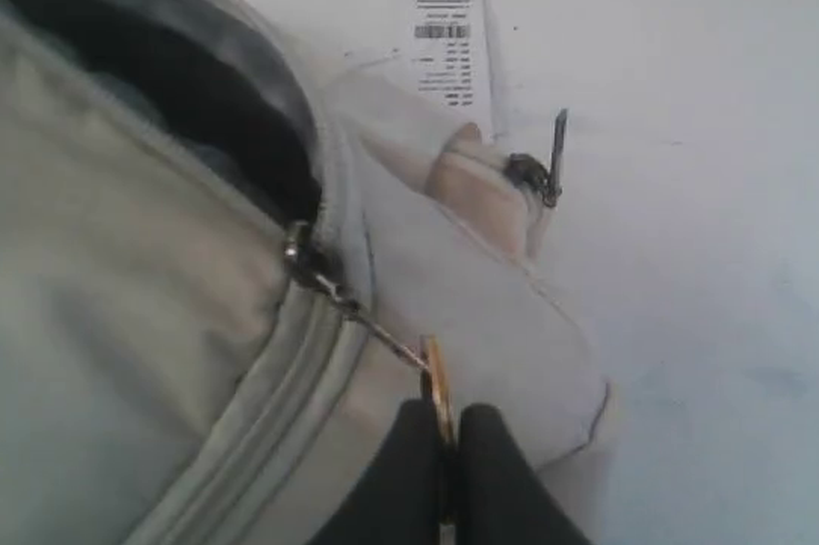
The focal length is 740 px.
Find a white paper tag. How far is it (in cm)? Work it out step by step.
Location: (441, 3)
Opposite edges: (402, 57), (487, 52)
Span in pixels = sqrt((487 - 402)^2 + (57 - 52)^2) = 85 px
Actual span ≈ 4.6 cm
Depth = focal length * actual span / span in pixels = 740 * 4.6 / 85 = 40.0 cm
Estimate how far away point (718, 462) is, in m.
0.359
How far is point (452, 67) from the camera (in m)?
0.404
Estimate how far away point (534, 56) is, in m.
0.409
